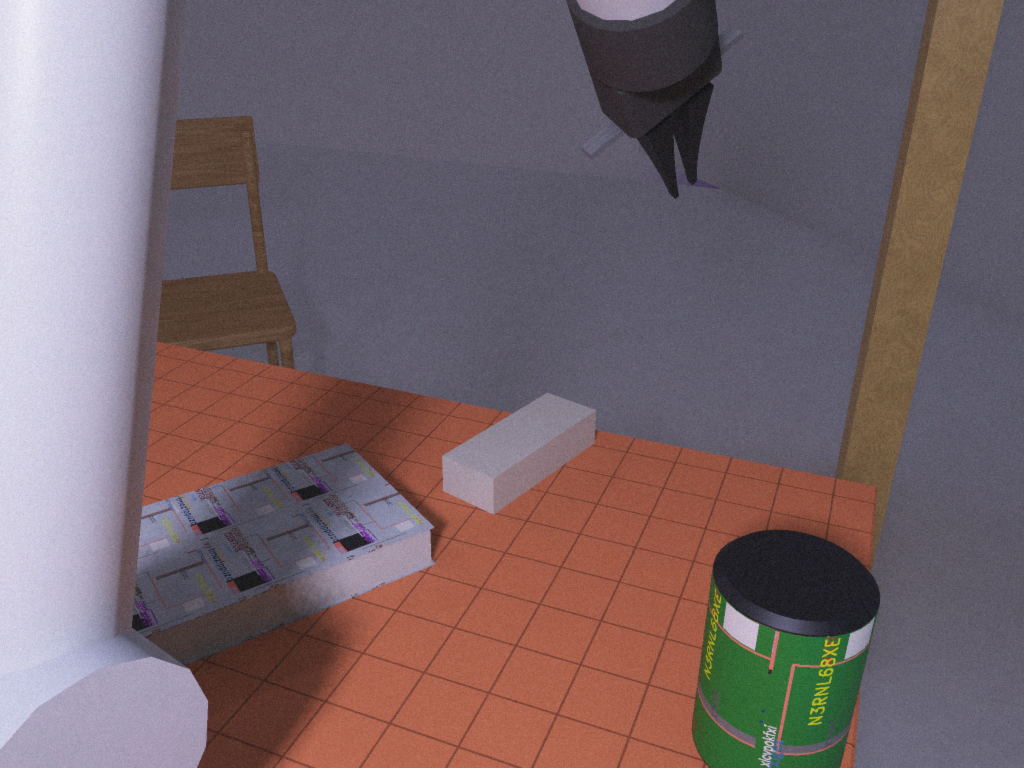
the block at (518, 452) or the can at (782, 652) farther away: the block
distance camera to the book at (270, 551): 1.8 feet
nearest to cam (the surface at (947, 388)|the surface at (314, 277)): the surface at (947, 388)
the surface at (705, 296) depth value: 11.5 feet
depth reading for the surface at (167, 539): 1.9 feet
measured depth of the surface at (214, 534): 1.9 feet
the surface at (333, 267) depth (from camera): 12.3 feet
